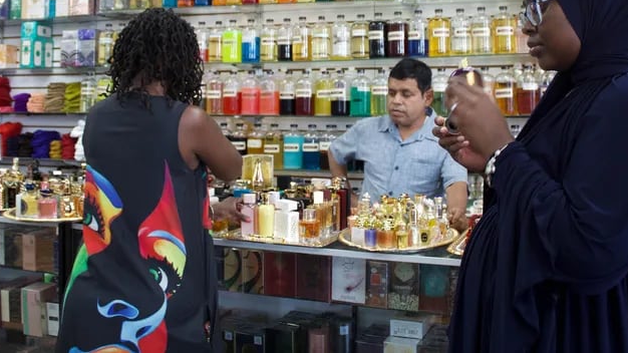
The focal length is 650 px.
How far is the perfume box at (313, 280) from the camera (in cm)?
258.6
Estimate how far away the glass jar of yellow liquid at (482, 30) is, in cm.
402.3
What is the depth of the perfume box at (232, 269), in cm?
270.7
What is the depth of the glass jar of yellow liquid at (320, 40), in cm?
435.5
